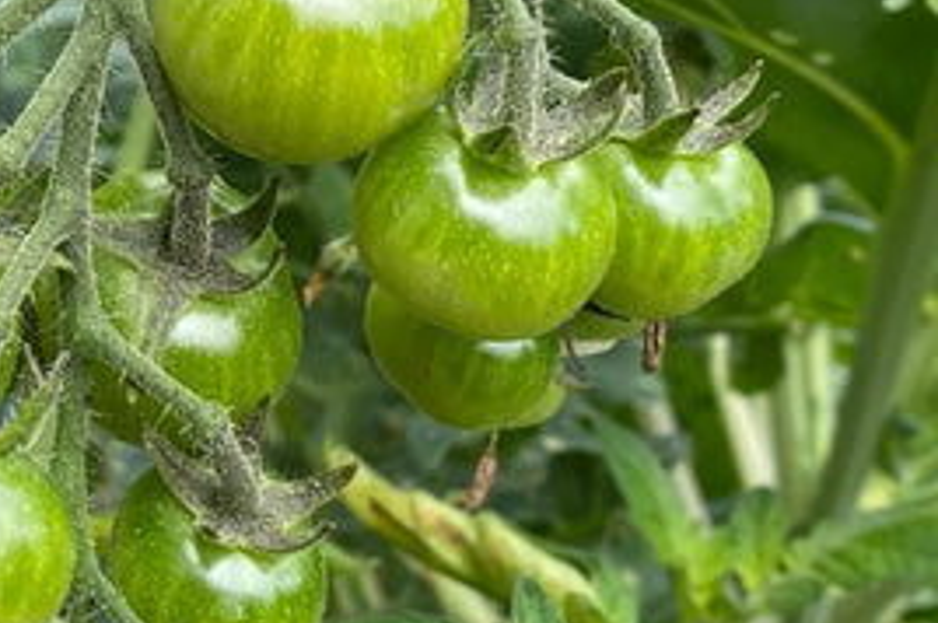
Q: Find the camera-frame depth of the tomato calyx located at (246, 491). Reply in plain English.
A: It's about 0.288m away.
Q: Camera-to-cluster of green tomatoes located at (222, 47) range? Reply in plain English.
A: That's 0.275m.
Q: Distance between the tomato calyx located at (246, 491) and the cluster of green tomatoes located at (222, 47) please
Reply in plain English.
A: Approximately 0.045m.
